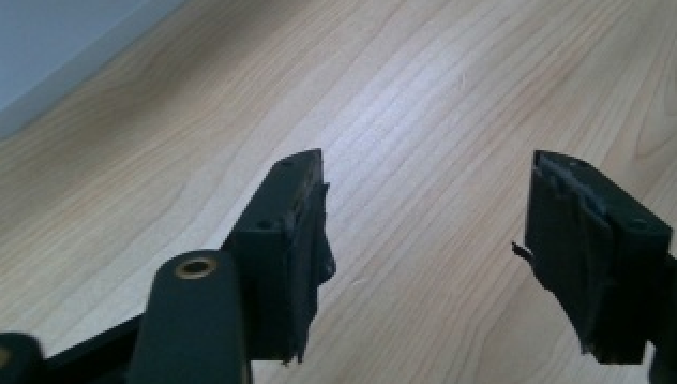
closer one? the spot at (448,340) / the spot at (153,31) -> The spot at (448,340).
So how far away from us is the spot at (508,121) in this picture? -> 19.4 cm.
Please identify which of the spot at (118,273) and the spot at (217,95) is nearest the camera. -> The spot at (118,273).
For this image, determine the depth of the spot at (395,194). -> 17.9 cm.
Find the distance between the spot at (183,207) and the camera. -> 17.4 cm.
Estimate the true distance between the spot at (153,31) and the spot at (118,273). -> 10.2 cm.
